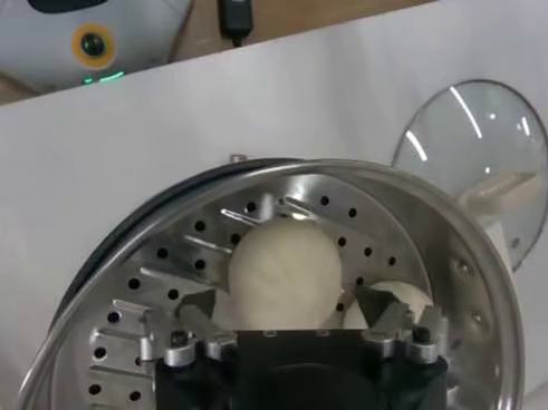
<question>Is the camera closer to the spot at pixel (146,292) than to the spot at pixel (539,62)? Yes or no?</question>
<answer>yes</answer>
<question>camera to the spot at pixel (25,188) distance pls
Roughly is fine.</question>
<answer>32 centimeters</answer>
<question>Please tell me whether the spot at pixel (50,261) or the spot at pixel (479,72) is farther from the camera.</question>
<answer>the spot at pixel (479,72)</answer>
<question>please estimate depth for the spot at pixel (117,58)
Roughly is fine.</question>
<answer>83 centimeters</answer>
